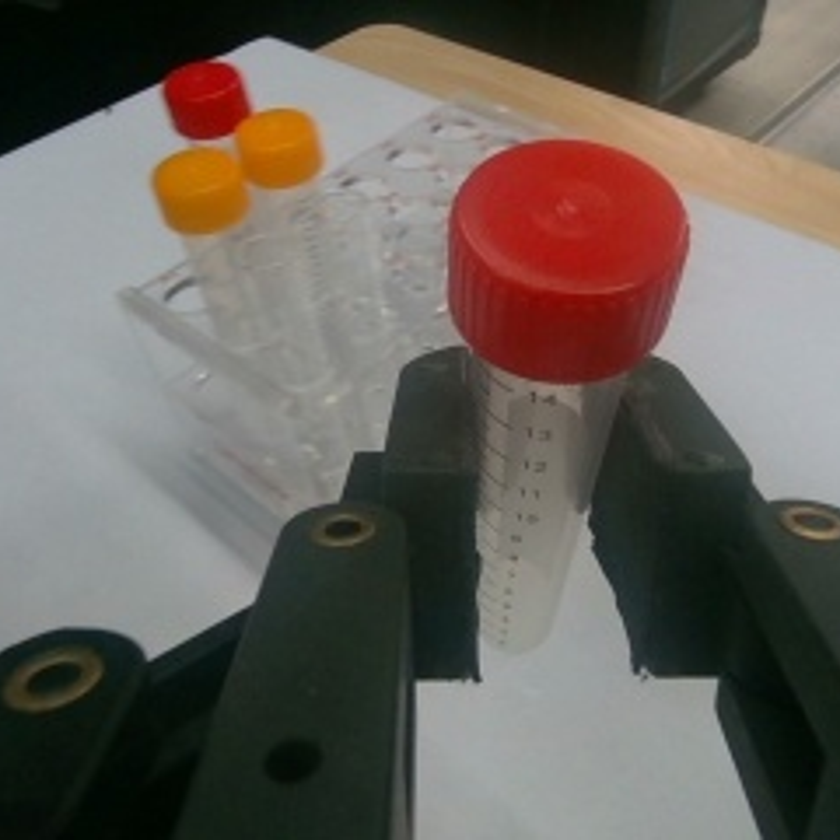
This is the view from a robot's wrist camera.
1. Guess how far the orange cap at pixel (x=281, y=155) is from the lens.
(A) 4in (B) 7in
B
